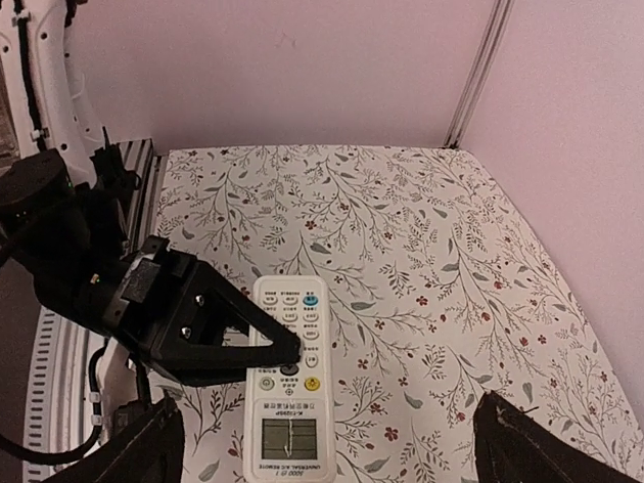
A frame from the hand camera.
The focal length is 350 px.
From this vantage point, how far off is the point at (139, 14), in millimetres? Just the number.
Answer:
467
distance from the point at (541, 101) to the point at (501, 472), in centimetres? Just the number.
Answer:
71.0
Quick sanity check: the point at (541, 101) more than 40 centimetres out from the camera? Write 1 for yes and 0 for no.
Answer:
1
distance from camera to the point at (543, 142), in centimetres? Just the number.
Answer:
57.9
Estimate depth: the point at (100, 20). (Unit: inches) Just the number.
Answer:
17.6
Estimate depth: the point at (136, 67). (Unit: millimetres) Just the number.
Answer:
538
